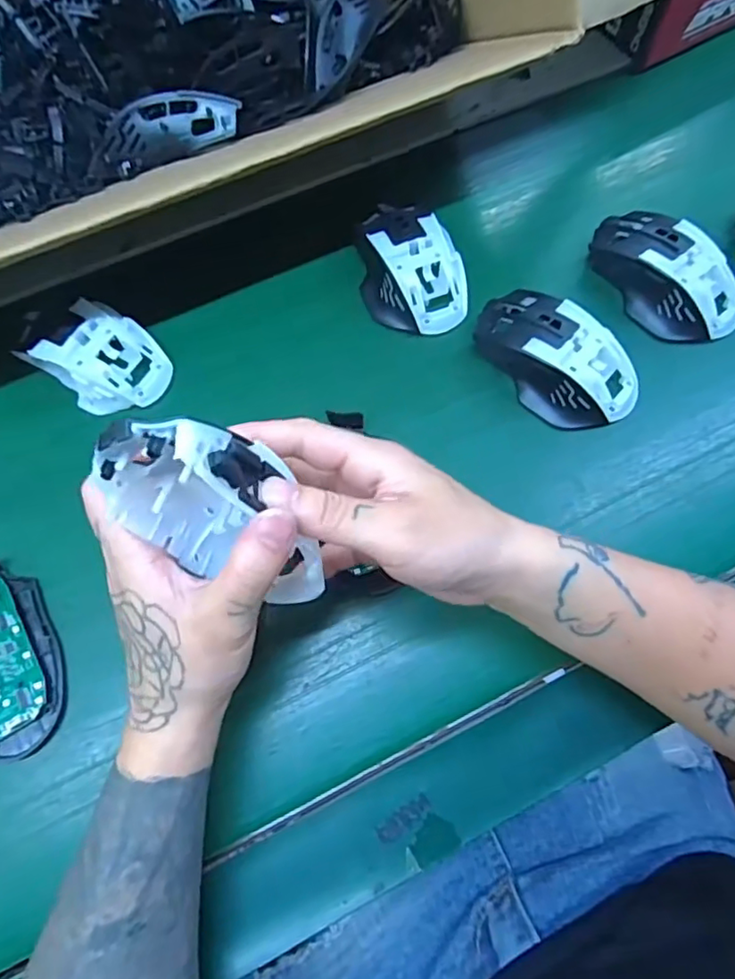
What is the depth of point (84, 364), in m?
0.381
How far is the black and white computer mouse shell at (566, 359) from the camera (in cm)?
38.8
